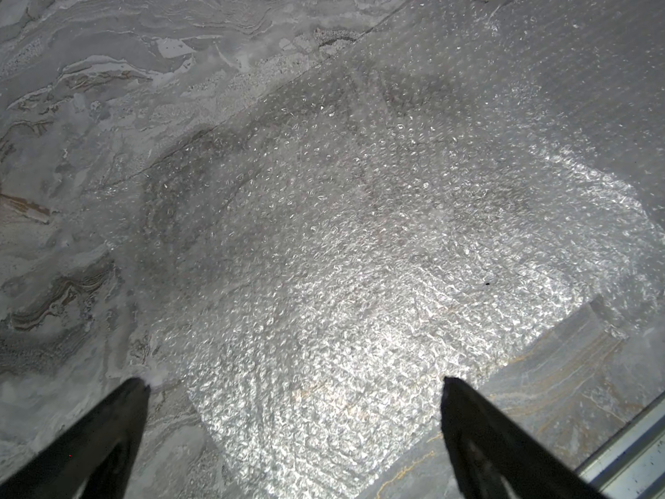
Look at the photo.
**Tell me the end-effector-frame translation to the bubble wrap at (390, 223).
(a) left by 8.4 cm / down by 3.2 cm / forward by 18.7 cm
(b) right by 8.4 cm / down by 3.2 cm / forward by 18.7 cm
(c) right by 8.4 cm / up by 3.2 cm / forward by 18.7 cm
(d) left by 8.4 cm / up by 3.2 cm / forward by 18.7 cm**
b

